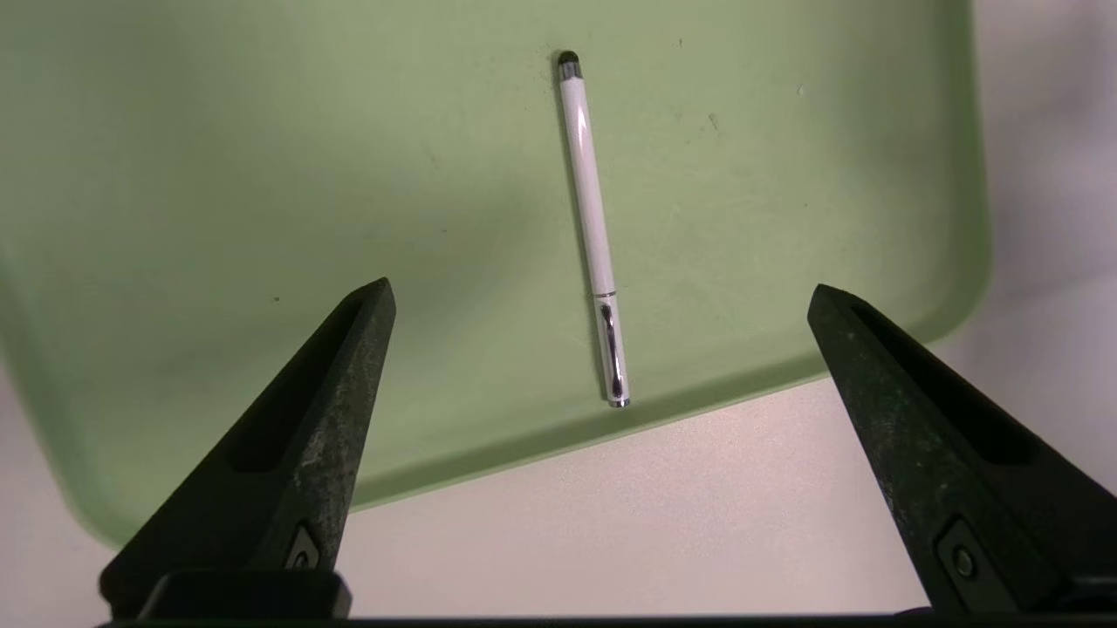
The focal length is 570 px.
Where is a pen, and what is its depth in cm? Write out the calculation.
Position in the image: (591, 229)
Opposite edges: (565, 51), (620, 407)
Size in the image = sqrt((620 - 565)^2 + (407 - 51)^2) = 360 px
Real size ≈ 14.0 cm
Depth = focal length * real size / size in the image = 570 * 14.0 / 360 = 22.2 cm
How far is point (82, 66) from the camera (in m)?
0.19
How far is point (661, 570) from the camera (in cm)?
25.8
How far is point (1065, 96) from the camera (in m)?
0.25
